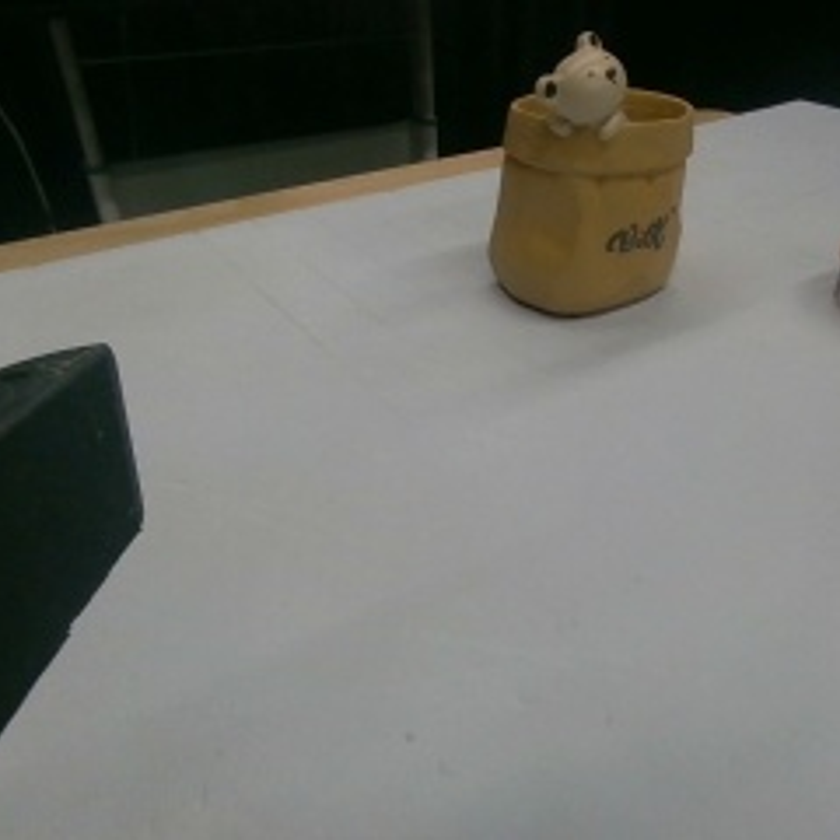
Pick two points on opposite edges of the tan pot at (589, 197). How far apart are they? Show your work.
Physical size ~ 7.5 cm
Edge pixels: (500, 190), (677, 213)
Size in pixels = sqrt((677 - 500)**2 + (213 - 190)**2) = 178 px
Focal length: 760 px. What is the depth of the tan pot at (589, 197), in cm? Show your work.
Depth = focal length * physical size / size in pixels = 760 * 7.5 / 178 = 32.0 cm
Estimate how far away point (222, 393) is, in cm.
27.6
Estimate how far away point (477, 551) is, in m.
0.210
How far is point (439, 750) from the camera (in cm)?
16.0
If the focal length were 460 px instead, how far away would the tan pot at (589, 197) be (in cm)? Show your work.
Depth = focal length * physical size / size in pixels = 460 * 7.5 / 178 = 19.4 cm
